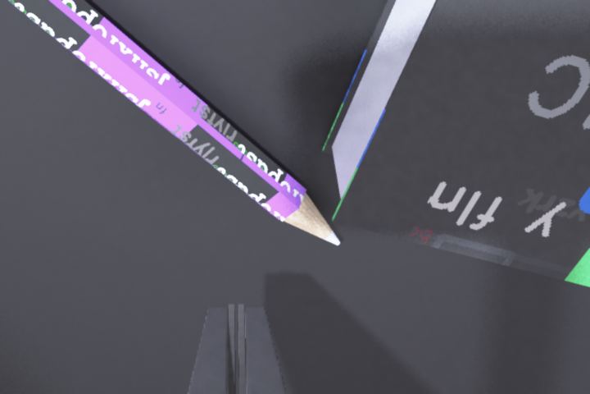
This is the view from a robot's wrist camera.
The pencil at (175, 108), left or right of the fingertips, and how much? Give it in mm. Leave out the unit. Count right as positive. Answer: -12
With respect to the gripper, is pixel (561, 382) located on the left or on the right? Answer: right
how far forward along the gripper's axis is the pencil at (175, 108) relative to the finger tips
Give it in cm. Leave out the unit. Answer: 2.8
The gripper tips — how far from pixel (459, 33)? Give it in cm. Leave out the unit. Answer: 6.8
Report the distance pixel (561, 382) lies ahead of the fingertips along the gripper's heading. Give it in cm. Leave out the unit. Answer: 3.4
